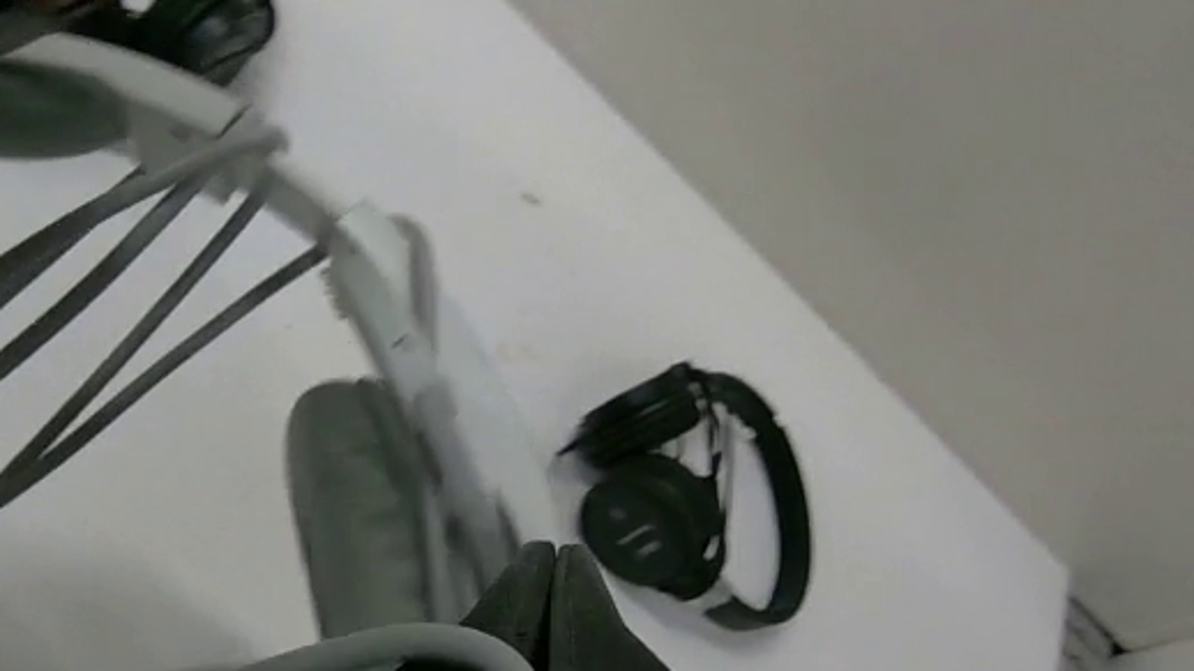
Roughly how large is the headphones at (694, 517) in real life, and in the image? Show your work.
Actual size ~ 13.8 cm
Endpoints: (663, 374), (717, 624)
Apparent size = sqrt((717 - 663)**2 + (624 - 374)**2) = 256 px
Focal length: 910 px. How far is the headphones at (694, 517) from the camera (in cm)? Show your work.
Depth = focal length * actual size / apparent size = 910 * 13.8 / 256 = 49.1 cm
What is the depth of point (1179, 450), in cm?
64.6
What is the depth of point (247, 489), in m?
0.400
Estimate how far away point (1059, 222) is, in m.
0.586
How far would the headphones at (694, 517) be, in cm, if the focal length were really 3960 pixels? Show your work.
Depth = focal length * actual size / apparent size = 3960 * 13.8 / 256 = 213.5 cm
